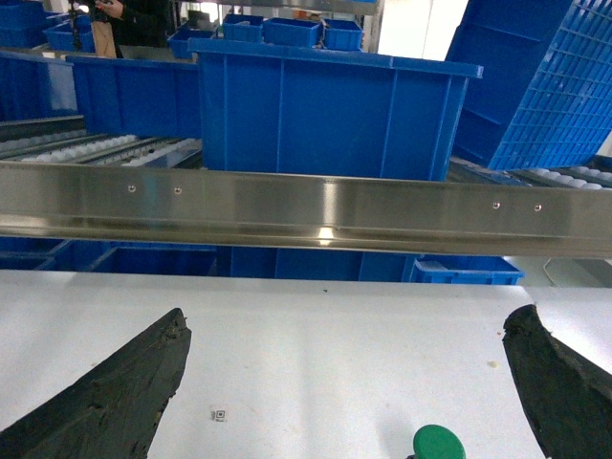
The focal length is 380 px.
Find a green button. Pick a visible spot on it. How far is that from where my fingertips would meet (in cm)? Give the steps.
Where the fingertips would meet: pixel (345, 320), depth ≈ 10.1 cm
Green button: pixel (439, 443), depth ≈ 29.8 cm
Forward = object depth − fingertip depth = 29.8 − 10.1 = 19.7 cm
Right of the fingertips ≈ 9.2 cm
Down from the fingertips ≈ 14.3 cm
Distance = √(forward² + right² + down²) = √(19.7² + 9.2² + 14.3²) = 26.0 cm
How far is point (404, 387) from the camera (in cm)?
42.3
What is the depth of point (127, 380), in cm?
7.4
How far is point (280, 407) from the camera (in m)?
0.390
